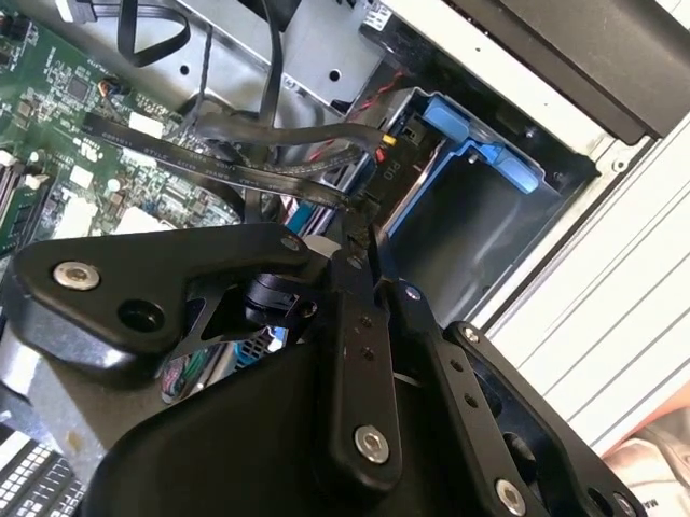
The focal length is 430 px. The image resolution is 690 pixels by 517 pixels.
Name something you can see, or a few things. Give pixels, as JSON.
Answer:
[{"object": "black disk wire", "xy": [272, 136]}, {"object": "blue carrier", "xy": [473, 139]}]

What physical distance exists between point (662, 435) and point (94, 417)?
2.208 ft

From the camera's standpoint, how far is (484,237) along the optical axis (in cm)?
20.1

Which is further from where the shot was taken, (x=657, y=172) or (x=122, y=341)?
(x=657, y=172)

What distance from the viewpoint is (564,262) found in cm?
33.7

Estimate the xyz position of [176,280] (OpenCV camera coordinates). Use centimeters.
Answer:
(-3.1, 0.4, 7.8)

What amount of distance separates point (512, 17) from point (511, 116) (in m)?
0.03

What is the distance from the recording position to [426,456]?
7.5 centimetres

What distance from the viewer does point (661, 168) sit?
0.31 metres

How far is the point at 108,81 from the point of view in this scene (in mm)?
257

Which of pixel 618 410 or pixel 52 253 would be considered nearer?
pixel 52 253

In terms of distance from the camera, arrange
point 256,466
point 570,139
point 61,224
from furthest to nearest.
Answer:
point 61,224 > point 570,139 > point 256,466

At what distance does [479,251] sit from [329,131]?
0.09 meters

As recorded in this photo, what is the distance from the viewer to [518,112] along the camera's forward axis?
0.457 feet

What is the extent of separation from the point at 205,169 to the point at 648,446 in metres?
0.61

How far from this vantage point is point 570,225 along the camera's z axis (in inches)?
5.86

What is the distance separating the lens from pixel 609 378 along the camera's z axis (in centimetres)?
37.6

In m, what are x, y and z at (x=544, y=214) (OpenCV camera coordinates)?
(0.077, -0.017, 0.163)
